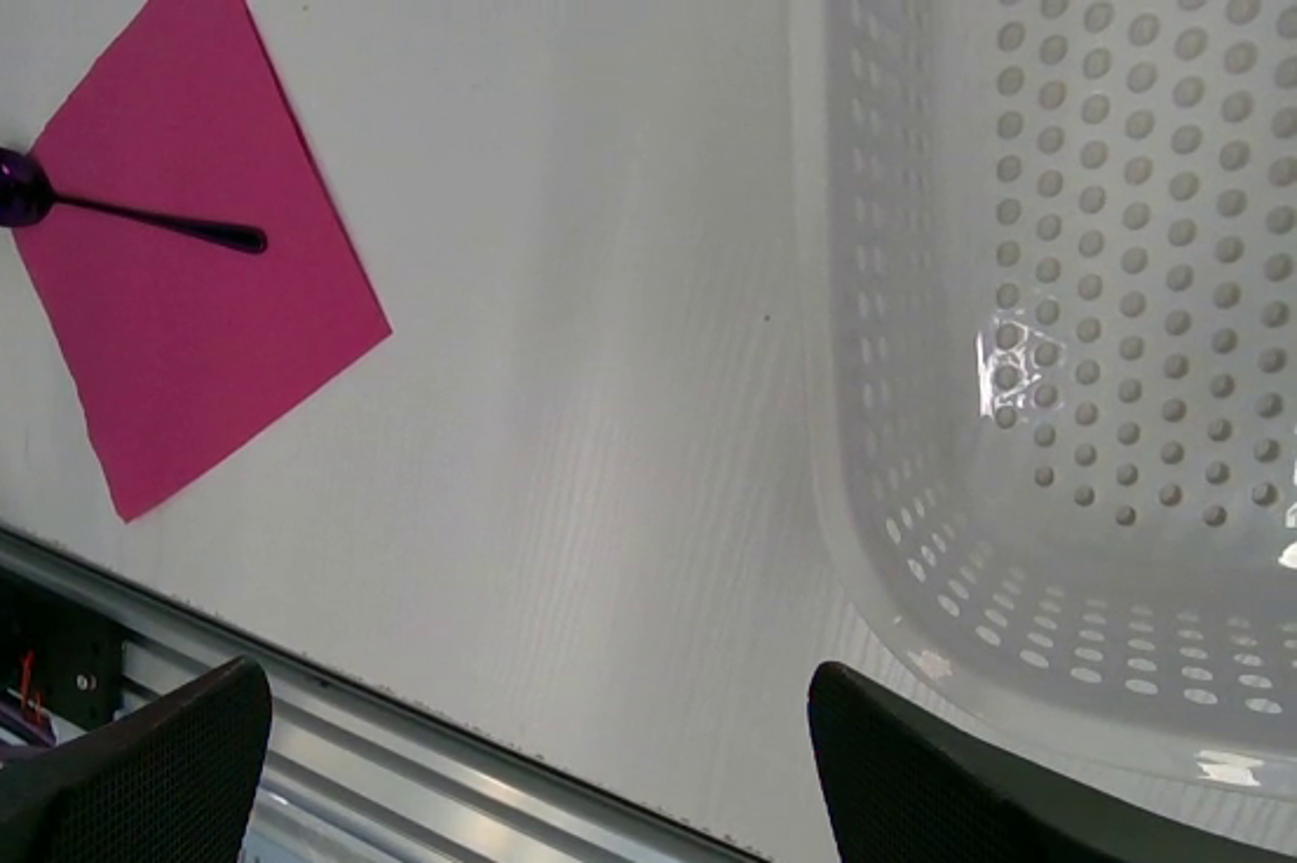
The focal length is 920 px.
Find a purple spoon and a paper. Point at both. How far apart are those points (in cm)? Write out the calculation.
Purple spoon: pixel (1, 186), depth ≈ 46.3 cm
Paper: pixel (195, 341), depth ≈ 44.1 cm
Gap in the image plane ≈ 13.8 cm
Depth gap = 46.3 - 44.1 = 2.2 cm
Straight-line distance = √(gap in the image plane² + depth gap²) = √(13.8² + 2.2²) = 14.0 cm
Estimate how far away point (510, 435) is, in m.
0.364
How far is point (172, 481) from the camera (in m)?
0.466
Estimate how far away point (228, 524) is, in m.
0.452
